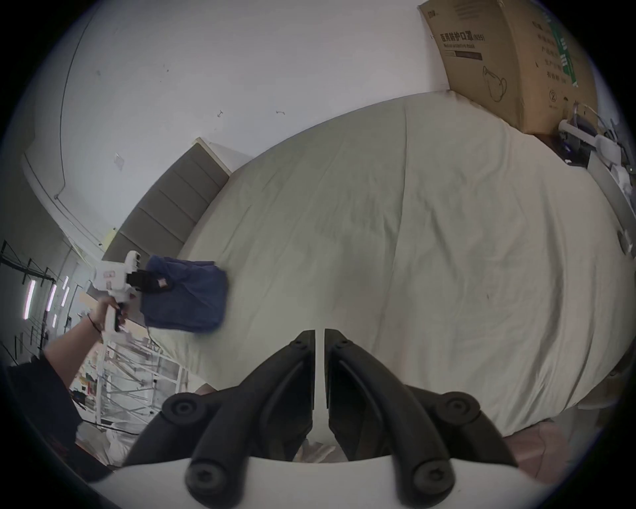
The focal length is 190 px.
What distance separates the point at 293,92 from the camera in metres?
0.751

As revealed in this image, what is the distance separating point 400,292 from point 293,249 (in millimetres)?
218

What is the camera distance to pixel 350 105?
2.563 ft

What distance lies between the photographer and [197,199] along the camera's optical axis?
0.954m

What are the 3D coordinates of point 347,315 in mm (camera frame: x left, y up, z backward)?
(-40, -83, -244)

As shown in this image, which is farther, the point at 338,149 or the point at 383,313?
the point at 338,149

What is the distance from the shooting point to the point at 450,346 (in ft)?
0.526

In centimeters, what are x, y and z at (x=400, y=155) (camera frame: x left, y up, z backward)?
(-19.7, 23.6, -38.1)

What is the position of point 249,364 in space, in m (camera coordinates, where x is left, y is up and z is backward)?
(0.114, -0.184, -0.268)

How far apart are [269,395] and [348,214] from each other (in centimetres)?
33.1

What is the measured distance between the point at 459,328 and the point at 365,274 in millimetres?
148

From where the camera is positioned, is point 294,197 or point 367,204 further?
point 294,197

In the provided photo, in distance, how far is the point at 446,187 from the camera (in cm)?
27.3

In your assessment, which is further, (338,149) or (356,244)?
(338,149)

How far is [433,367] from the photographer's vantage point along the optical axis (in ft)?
0.517

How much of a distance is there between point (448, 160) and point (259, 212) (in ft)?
1.691

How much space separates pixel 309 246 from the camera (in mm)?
352

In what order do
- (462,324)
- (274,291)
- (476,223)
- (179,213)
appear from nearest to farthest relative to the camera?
(462,324) → (476,223) → (274,291) → (179,213)

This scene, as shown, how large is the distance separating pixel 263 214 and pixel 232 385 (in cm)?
43.7

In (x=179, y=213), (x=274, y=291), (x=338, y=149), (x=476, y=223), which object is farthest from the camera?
(x=179, y=213)

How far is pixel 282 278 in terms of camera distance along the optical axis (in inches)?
13.37

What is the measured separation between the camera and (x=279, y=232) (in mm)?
426

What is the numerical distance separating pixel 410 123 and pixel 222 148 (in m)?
1.187
